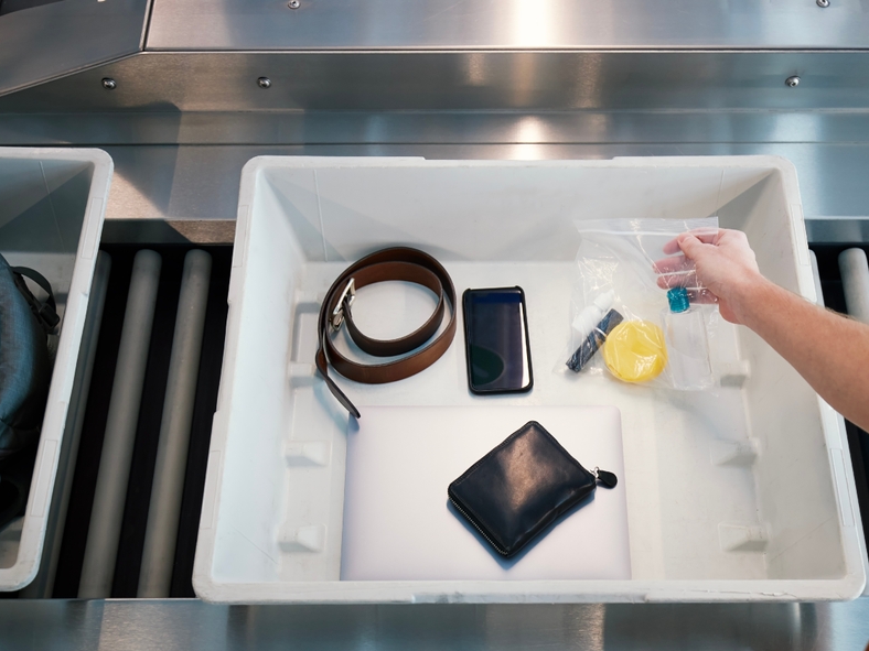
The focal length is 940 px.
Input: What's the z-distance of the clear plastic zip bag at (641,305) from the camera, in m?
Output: I'd say 1.138 m.
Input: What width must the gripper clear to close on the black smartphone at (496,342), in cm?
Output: Just about 7.8 cm.
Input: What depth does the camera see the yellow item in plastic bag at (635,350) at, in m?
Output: Close to 1.111 m.
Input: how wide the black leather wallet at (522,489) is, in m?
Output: Roughly 0.105 m.
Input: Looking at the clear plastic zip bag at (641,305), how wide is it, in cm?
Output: Around 16.2 cm, I'd say.
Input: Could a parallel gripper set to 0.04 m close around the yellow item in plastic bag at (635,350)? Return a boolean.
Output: False
